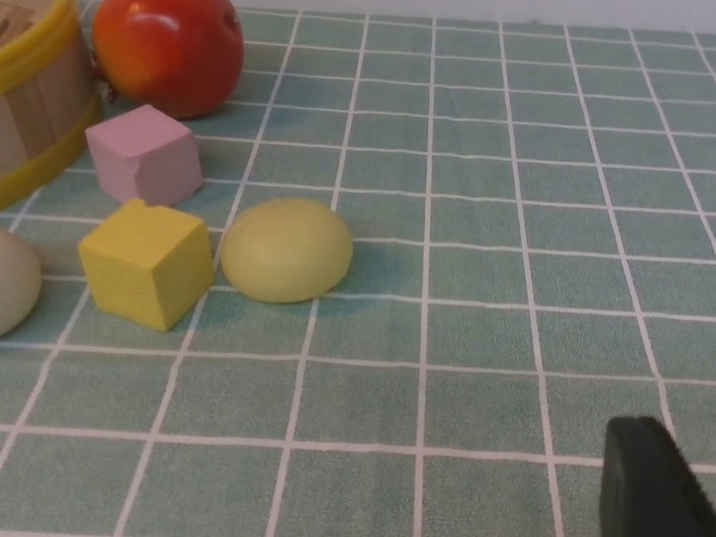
Horizontal position check: is the yellow cube at 143,252 right or left of the yellow-green bun in the image?
Answer:
left
Is the yellow-green bun narrow enough relative to a 4 cm gripper opening? True or false?
Answer:
false
Is the yellow cube at 143,252 too wide to go between the gripper's fingers at their full opening of 3 cm? True or false?
Answer:
true
